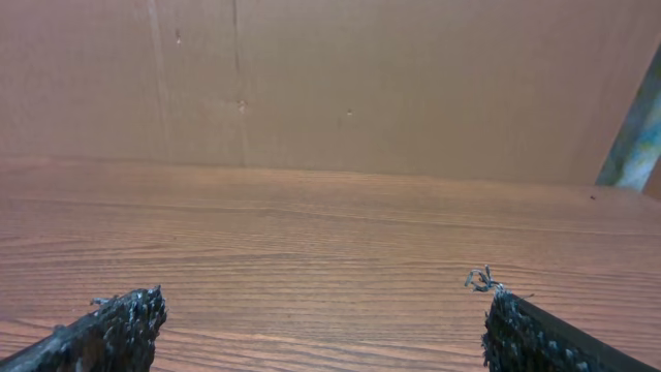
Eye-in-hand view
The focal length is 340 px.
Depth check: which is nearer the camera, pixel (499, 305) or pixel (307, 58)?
pixel (499, 305)
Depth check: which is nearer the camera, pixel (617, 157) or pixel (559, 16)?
pixel (559, 16)
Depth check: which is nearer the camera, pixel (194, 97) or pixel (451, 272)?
pixel (451, 272)
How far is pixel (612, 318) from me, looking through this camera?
roughly 13.1 inches
